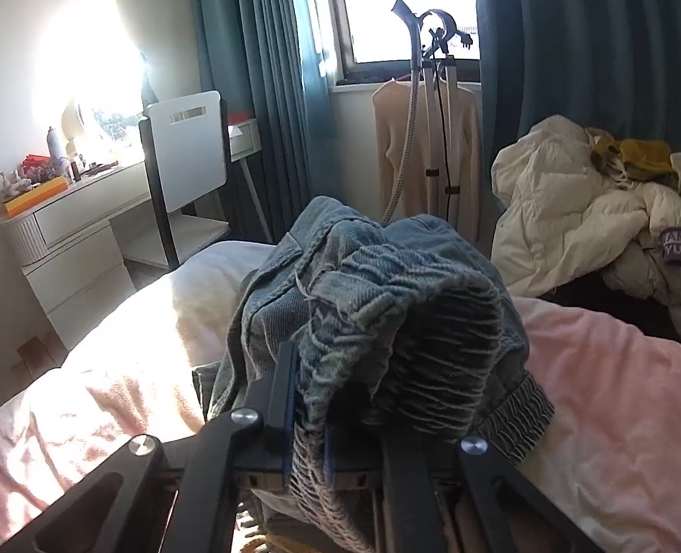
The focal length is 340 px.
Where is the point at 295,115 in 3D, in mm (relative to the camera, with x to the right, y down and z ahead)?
(-184, -705, 1326)

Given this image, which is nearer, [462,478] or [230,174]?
[462,478]

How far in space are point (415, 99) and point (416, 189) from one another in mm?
375

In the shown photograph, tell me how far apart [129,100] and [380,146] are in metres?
1.123

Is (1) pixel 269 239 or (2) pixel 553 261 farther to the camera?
(1) pixel 269 239

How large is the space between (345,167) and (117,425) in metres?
1.414

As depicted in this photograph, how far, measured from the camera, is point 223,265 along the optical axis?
0.432 meters

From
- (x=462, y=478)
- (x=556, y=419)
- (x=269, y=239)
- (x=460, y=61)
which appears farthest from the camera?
(x=269, y=239)

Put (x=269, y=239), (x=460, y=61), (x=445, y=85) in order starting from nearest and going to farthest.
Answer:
(x=445, y=85)
(x=460, y=61)
(x=269, y=239)

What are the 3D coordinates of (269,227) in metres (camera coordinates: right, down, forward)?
(-0.359, -0.249, 1.647)

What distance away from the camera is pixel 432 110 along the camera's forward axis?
3.172 ft

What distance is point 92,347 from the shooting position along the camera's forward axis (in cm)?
31.1

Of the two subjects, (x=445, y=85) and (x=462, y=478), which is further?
(x=445, y=85)

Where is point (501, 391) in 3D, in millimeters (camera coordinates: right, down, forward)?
(117, 82, 210)

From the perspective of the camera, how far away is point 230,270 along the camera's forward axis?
0.422 m

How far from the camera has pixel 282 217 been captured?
63.52 inches

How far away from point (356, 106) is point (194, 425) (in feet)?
4.467

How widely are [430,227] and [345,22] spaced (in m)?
1.404

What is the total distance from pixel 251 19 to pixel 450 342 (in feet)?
5.426

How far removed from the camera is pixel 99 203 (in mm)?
826

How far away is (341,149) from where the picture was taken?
143.8cm

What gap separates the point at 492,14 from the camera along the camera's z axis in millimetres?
773

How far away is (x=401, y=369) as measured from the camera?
0.120m
